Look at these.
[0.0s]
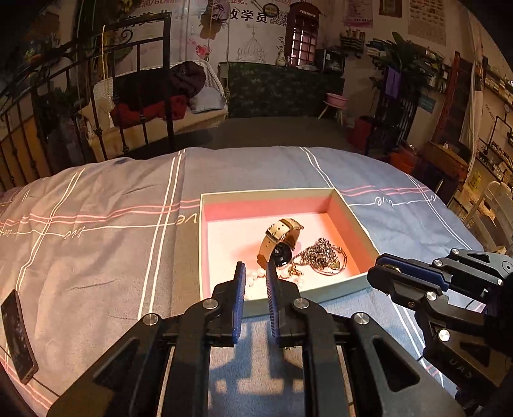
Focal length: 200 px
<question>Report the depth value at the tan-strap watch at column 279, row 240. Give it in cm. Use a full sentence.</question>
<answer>The tan-strap watch at column 279, row 240 appears at a camera distance of 20.3 centimeters.</answer>
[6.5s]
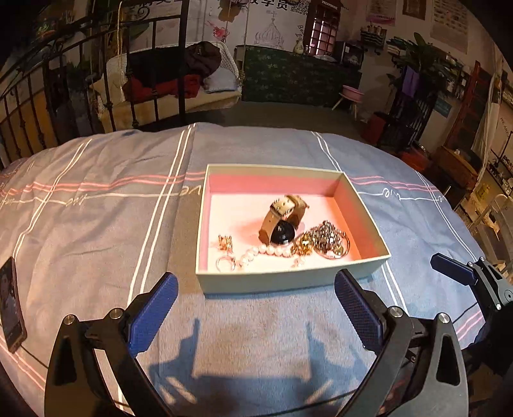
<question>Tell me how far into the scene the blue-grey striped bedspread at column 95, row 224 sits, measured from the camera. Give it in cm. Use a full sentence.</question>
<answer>Looking through the camera, the blue-grey striped bedspread at column 95, row 224 is about 22.0 centimeters away.</answer>
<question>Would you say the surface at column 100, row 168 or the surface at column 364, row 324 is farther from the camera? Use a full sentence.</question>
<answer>Between the surface at column 100, row 168 and the surface at column 364, row 324, the greater distance from the camera belongs to the surface at column 100, row 168.</answer>
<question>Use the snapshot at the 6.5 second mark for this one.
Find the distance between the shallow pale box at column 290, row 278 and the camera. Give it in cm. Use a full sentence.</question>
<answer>From the lens, the shallow pale box at column 290, row 278 is about 16.9 centimeters away.</answer>
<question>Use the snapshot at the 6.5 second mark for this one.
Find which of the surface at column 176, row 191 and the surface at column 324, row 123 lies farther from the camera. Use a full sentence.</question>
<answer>Depth comparison of the surface at column 176, row 191 and the surface at column 324, row 123: the farther is the surface at column 324, row 123.</answer>
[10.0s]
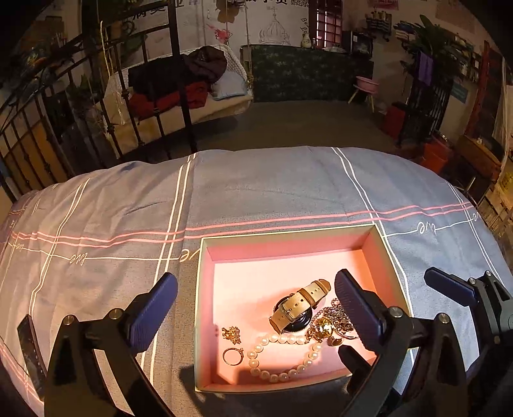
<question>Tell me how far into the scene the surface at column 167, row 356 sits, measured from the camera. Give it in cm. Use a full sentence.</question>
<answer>The camera is separated from the surface at column 167, row 356 by 15.8 centimeters.</answer>
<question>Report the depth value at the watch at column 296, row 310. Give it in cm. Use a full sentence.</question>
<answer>The estimated depth of the watch at column 296, row 310 from the camera is 14.2 centimeters.</answer>
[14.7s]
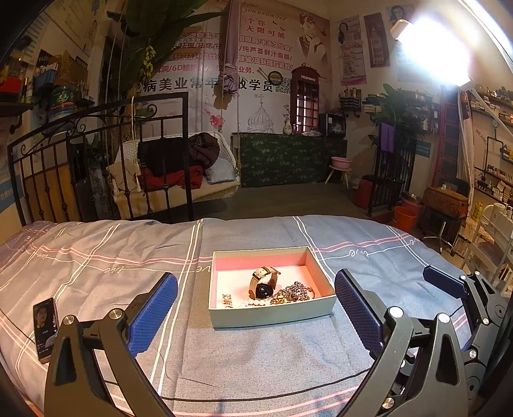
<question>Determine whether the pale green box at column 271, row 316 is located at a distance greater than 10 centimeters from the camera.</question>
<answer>Yes</answer>
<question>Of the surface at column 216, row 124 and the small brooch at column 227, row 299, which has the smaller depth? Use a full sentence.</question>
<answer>Of the surface at column 216, row 124 and the small brooch at column 227, row 299, the shallower in depth is the small brooch at column 227, row 299.</answer>
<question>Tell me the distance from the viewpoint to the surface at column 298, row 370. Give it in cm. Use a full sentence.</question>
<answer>The depth of the surface at column 298, row 370 is 19.9 centimeters.</answer>
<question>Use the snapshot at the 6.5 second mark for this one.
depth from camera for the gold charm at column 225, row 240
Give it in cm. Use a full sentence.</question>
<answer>The gold charm at column 225, row 240 appears at a camera distance of 22.7 centimeters.</answer>
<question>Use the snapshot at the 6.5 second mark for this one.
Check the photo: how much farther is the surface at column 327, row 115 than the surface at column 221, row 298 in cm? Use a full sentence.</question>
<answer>Relative to the surface at column 221, row 298, the surface at column 327, row 115 is further back by 206.1 centimeters.</answer>
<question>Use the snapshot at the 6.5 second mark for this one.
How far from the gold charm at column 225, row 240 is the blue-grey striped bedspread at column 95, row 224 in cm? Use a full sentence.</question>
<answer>From the blue-grey striped bedspread at column 95, row 224 to the gold charm at column 225, row 240 it is 20.2 centimeters.</answer>
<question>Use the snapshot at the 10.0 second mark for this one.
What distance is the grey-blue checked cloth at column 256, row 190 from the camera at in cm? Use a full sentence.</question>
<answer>The distance between the lens and the grey-blue checked cloth at column 256, row 190 is 31.5 centimeters.</answer>
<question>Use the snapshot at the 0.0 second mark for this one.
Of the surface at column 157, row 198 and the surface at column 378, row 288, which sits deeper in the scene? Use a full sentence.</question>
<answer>Out of the surface at column 157, row 198 and the surface at column 378, row 288, the one further from the camera is the surface at column 157, row 198.</answer>
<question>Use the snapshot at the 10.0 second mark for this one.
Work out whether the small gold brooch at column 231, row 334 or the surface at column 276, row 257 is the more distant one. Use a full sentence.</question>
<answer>Of the small gold brooch at column 231, row 334 and the surface at column 276, row 257, the more distant from the viewpoint is the surface at column 276, row 257.</answer>
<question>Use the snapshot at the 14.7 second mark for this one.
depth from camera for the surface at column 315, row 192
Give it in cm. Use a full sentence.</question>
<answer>The z-distance from the camera to the surface at column 315, row 192 is 259.5 centimeters.</answer>
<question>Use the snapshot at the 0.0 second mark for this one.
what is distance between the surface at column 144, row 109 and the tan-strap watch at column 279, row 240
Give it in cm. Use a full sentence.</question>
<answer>From the surface at column 144, row 109 to the tan-strap watch at column 279, row 240 it is 143.8 centimeters.</answer>
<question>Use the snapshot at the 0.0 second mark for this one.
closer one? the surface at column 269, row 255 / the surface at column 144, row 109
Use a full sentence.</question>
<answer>Of the two, the surface at column 269, row 255 and the surface at column 144, row 109, the one nearest the camera is the surface at column 269, row 255.</answer>
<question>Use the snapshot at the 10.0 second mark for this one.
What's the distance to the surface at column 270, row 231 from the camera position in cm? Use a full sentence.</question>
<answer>The picture puts the surface at column 270, row 231 at a depth of 26.2 centimeters.</answer>
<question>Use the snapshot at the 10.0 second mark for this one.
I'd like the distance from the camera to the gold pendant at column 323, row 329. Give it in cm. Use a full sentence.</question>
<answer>The estimated depth of the gold pendant at column 323, row 329 from the camera is 17.3 centimeters.</answer>
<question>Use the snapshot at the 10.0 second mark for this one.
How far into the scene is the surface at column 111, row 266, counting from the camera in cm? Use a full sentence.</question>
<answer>From the lens, the surface at column 111, row 266 is about 23.2 centimeters away.</answer>
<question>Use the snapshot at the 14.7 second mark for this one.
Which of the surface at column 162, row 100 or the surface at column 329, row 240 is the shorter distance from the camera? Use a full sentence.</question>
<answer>Of the surface at column 162, row 100 and the surface at column 329, row 240, nearest the camera position is the surface at column 329, row 240.</answer>
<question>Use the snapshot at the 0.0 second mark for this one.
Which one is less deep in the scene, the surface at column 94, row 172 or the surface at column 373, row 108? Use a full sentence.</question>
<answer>Comparing how far the surface at column 94, row 172 and the surface at column 373, row 108 are from the camera, the nearer is the surface at column 94, row 172.</answer>
